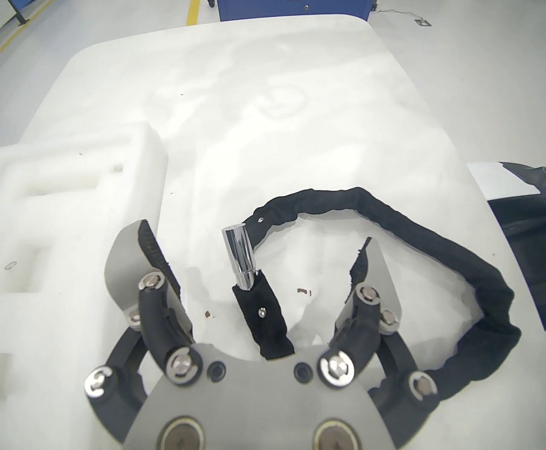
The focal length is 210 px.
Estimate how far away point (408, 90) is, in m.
0.280
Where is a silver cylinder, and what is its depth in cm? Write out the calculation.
Position in the image: (236, 236)
Edge pixels: (233, 225), (250, 289)
Size in pixels = √((250 − 233)² + (289 − 225)²) = 66 px
Physical size ≈ 4.9 cm
Depth = focal length × physical size ÷ size in pixels = 210 × 4.9 ÷ 66 = 15.6 cm
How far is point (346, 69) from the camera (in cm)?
30.5
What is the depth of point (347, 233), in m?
0.192
